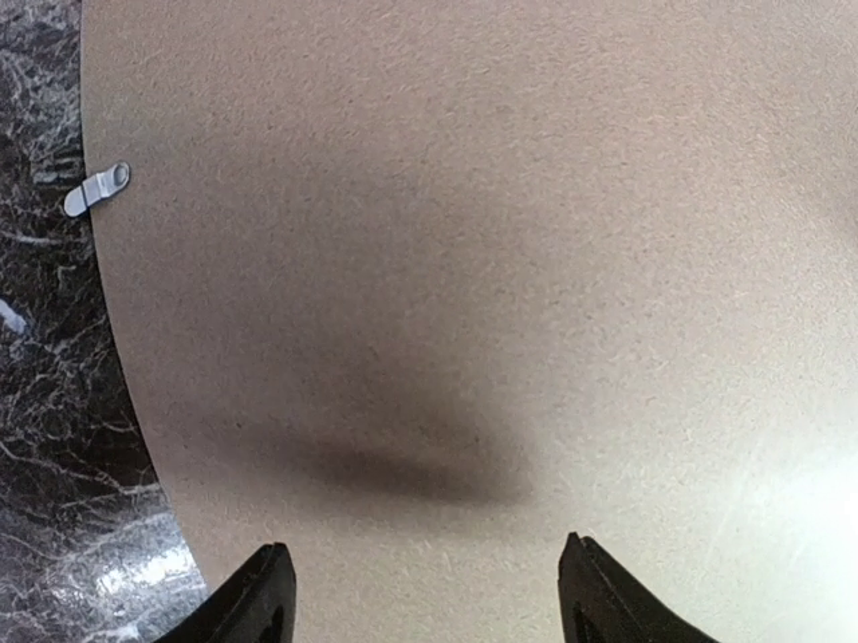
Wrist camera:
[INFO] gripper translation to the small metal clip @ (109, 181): 87 mm left; 81 mm up; 46 mm forward
